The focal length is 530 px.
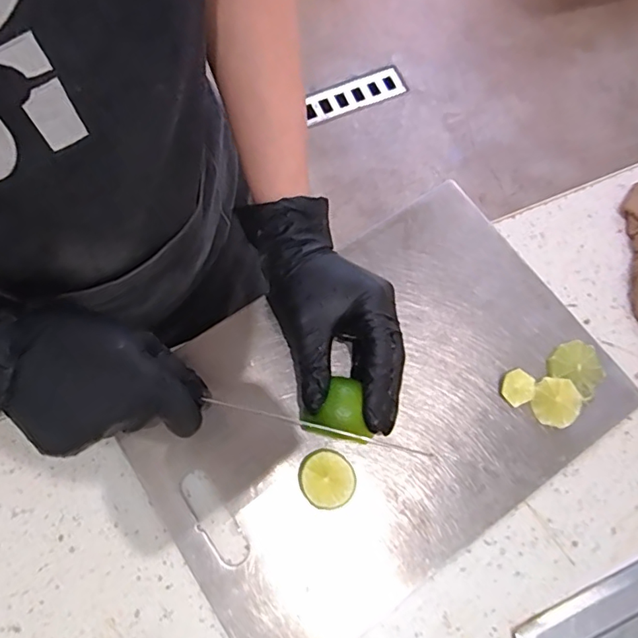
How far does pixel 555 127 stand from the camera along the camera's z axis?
4.533ft

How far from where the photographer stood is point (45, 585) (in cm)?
34.3

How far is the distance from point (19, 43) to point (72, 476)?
279mm

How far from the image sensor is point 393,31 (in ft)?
4.842

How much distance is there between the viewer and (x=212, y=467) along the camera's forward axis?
37.0 centimetres

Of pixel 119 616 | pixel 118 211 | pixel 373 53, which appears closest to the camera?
pixel 118 211

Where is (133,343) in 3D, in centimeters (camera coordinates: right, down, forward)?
(-10.5, 1.4, 29.9)

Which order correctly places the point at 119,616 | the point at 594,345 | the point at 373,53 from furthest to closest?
1. the point at 373,53
2. the point at 594,345
3. the point at 119,616

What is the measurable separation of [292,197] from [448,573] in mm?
273

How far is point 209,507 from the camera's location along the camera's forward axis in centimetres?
36.1

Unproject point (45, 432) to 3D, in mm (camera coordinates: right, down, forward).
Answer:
(-146, 61, 281)

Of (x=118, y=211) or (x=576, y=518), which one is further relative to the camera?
(x=576, y=518)

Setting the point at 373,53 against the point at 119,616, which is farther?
the point at 373,53

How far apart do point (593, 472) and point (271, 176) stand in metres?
0.306

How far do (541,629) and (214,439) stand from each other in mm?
250

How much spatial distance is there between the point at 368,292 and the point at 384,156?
1096mm

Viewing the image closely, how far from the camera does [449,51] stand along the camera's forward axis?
4.838 ft

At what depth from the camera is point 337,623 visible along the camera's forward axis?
34.2cm

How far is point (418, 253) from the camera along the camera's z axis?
423 mm

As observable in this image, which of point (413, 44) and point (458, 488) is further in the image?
point (413, 44)

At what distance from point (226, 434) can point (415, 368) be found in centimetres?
14.7

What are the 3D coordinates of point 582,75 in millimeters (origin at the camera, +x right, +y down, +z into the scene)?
(725, -669, 1446)

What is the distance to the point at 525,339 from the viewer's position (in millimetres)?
401
